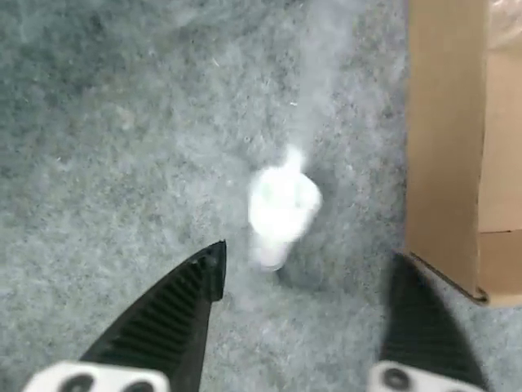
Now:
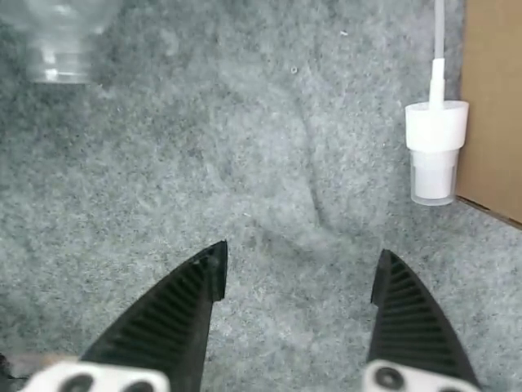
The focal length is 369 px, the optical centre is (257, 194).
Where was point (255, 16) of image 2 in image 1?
[208, 92]
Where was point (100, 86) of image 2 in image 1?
[59, 159]
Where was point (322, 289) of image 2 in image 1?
[286, 344]
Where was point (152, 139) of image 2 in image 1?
[112, 207]
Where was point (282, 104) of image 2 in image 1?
[238, 171]
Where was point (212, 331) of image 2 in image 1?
hidden
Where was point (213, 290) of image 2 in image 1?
on the gripper
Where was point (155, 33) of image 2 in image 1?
[112, 109]
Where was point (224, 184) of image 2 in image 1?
[185, 247]
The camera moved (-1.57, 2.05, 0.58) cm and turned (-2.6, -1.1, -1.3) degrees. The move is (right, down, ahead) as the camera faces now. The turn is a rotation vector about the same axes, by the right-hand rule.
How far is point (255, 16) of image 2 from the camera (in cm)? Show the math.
Match in image 1: (208, 92)
Lens distortion: small
Corrected for the turn = (208, 92) rotated by (2.6, 1.1, 1.3) degrees = (217, 73)
Shift in y = 73 − 16 = 57 px
Pixels from centre = 73 − 194 = -121 px
Depth = (focal length × move down − pixels from centre × move ahead) / shift = (369 × 2.05 − (-121) × 0.58) / 57 = (756.45 − (-70.18)) / 57 = 826.63 / 57 = 14.5 cm
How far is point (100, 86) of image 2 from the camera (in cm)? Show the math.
Match in image 1: (59, 159)
Lens distortion: small
Corrected for the turn = (59, 159) rotated by (2.6, 1.1, 1.3) degrees = (68, 138)
Shift in y = 138 − 86 = 52 px
Pixels from centre = 138 − 194 = -56 px
Depth = (focal length × move down − pixels from centre × move ahead) / shift = (369 × 2.05 − (-56) × 0.58) / 52 = (756.45 − (-32.48)) / 52 = 788.93 / 52 = 15.2 cm
